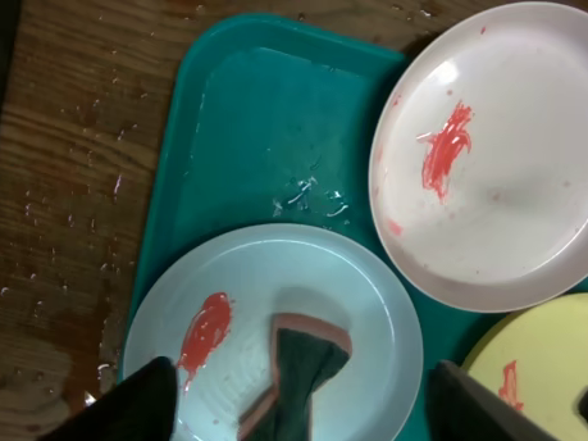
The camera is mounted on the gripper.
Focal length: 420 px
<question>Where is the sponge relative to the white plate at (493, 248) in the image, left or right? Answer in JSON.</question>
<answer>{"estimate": "left"}</answer>
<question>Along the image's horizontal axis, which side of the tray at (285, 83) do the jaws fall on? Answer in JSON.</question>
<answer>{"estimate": "right"}</answer>
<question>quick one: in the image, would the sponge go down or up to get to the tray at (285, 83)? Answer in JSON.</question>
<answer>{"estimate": "up"}</answer>
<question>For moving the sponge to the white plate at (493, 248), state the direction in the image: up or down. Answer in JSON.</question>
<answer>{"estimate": "up"}</answer>
